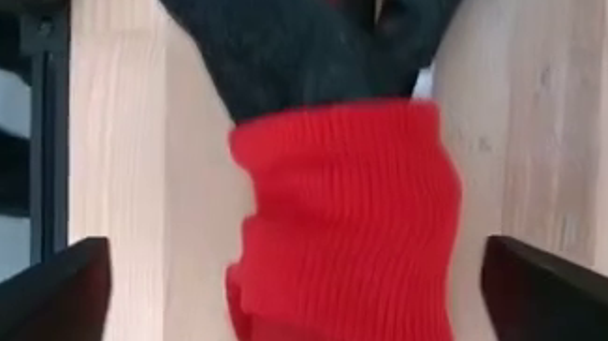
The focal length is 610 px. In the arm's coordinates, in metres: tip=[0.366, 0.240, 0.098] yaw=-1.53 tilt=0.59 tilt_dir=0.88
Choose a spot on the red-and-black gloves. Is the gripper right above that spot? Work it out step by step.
Red-and-black gloves: at (345, 229)
Spot straight below the gripper: (354, 241)
Error right in the picture ≈ -0.003 m
Error up in the picture ≈ 0.003 m
Picture right, in the arm's axes = (cos(yaw), sin(yaw)) = (cos(-1.53), sin(-1.53)) = (0.041, -0.999)
Picture up, in the arm's axes = (-sin(yaw), cos(yaw)) = (0.999, 0.041)
Move = error right × picture right + error up × picture up = -0.003 × (0.041, -0.999) + 0.003 × (0.999, 0.041) = (0.003, 0.003) m
Target = tip + move = (0.366, 0.240) + (0.003, 0.003) = (0.369, 0.243) m
Distance to move = √(0.003² + 0.003²) = 0.004 m
Lined up (within 0.02 m)? 0.004 < 0.02, so yes
